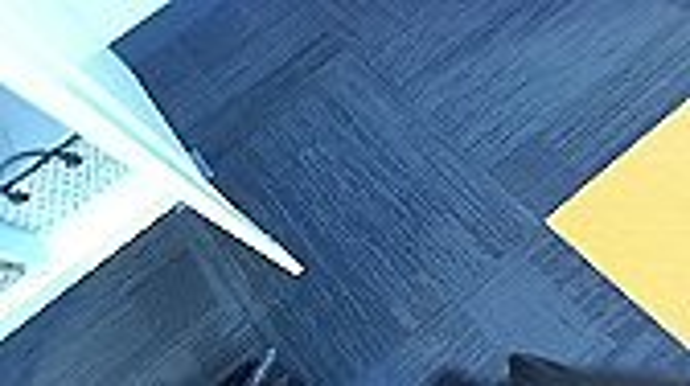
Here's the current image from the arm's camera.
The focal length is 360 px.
Could you check if point <281, 59> is closer to the camera than 2000mm? True or false?
Answer: True
Where in the image can you see the carpet?
Answer: <392, 186>
